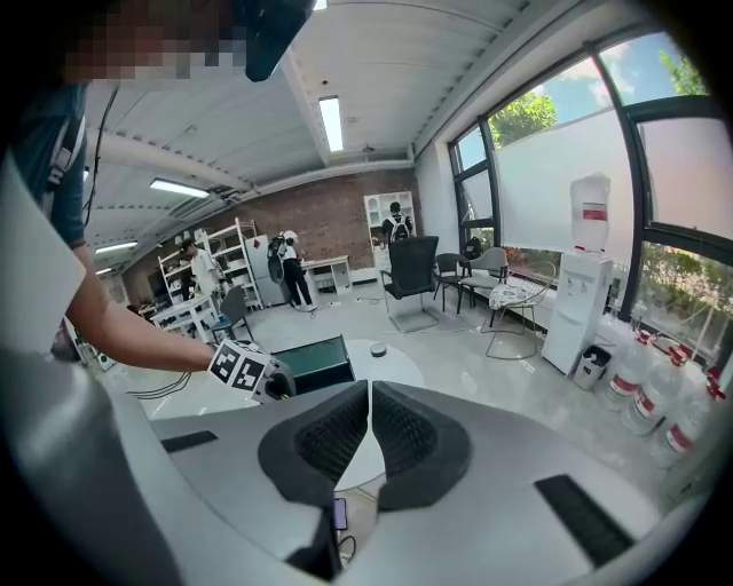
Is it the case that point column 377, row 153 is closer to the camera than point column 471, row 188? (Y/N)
N
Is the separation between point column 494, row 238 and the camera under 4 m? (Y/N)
Y
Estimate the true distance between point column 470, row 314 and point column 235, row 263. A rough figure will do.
5.1 m
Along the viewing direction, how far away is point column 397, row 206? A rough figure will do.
3.2 m
